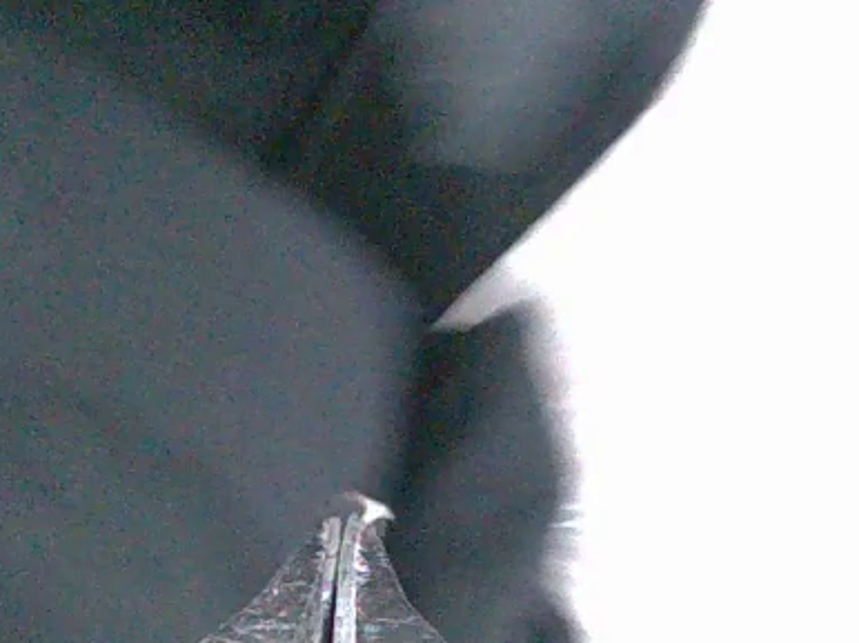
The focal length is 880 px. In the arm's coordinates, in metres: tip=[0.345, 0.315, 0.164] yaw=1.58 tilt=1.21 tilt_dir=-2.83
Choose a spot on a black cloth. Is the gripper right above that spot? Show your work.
Black cloth: at (70, 221)
Spot straight below the gripper: (661, 585)
Error right in the picture ≈ -0.076 m
Error up in the picture ≈ 0.079 m
Picture right, in the arm's axes = (cos(yaw), sin(yaw)) = (cos(1.58), sin(1.58)) = (-0.009, 1.000)
Picture up, in the arm's axes = (-sin(yaw), cos(yaw)) = (-1.000, -0.009)
Move = error right × picture right + error up × picture up = -0.076 × (-0.009, 1.000) + 0.079 × (-1.000, -0.009) = (-0.078, -0.077) m
New position = tip + move = (0.345, 0.315) + (-0.078, -0.077) = (0.267, 0.238) m
Length of the move = √((-0.078)² + (-0.077)²) = 0.110 m
Lined up (within 0.02 m)? 0.110 ≥ 0.02, so no
